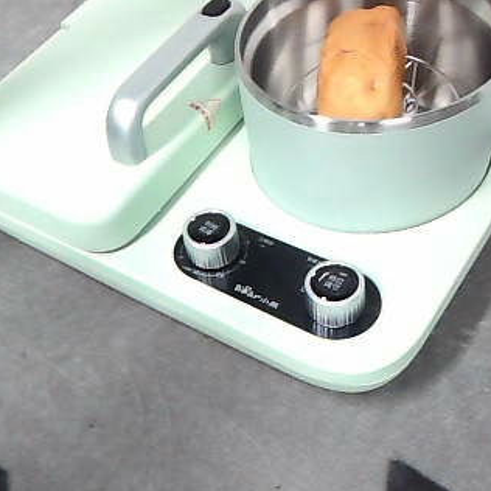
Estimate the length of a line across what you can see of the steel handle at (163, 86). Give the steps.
Physical span ~ 12.9 cm
Edges: (109, 148), (238, 3)
Apparent span = sqrt((238 - 109)**2 + (148 - 3)**2) = 194 px
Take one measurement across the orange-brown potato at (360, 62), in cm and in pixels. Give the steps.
Physical span ~ 4.6 cm
Edges: (320, 62), (404, 62)
Apparent span = 404 - 320 = 84 px
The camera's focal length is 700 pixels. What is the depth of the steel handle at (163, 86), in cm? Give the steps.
Distance from the camera = focal length * physical span / apparent span = 700 * 12.9 / 194 = 46.5 cm
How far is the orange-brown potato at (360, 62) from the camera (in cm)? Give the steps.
Distance from the camera = focal length * physical span / apparent span = 700 * 4.6 / 84 = 38.3 cm
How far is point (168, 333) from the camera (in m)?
0.47
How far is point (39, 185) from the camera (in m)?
0.44
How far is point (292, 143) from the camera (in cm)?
38.8
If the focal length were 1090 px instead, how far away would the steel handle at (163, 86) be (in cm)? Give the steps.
Distance from the camera = focal length * physical span / apparent span = 1090 * 12.9 / 194 = 72.5 cm
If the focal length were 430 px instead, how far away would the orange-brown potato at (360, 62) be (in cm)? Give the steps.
Distance from the camera = focal length * physical span / apparent span = 430 * 4.6 / 84 = 23.5 cm
